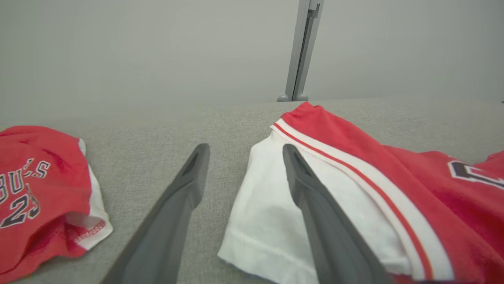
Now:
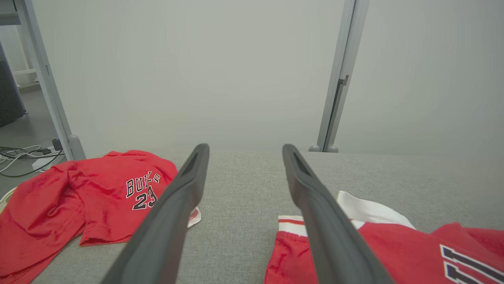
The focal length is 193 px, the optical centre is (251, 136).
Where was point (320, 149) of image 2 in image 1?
[289, 98]
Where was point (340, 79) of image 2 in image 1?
[310, 10]
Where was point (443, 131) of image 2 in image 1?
[413, 70]
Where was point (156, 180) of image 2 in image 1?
[42, 173]
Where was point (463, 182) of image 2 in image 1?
[453, 123]
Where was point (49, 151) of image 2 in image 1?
out of view
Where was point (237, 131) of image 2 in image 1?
[190, 85]
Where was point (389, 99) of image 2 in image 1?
[364, 34]
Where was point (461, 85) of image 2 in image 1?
[438, 16]
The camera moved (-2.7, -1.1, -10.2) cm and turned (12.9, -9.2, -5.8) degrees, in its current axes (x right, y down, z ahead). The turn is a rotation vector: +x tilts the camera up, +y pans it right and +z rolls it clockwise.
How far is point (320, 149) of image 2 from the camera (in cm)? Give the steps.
Same point in image 1: (289, 98)
Lens distortion: small
Corrected for the turn = (289, 98) rotated by (-12.9, 9.2, 5.8) degrees = (323, 147)
Parallax in x = 323 − 320 = 3 px, too small to triangulate
Depth ≈ 74.3 cm
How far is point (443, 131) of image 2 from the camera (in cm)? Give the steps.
Same point in image 1: (413, 70)
Lens distortion: too large to triangulate
Depth ≈ 69.6 cm
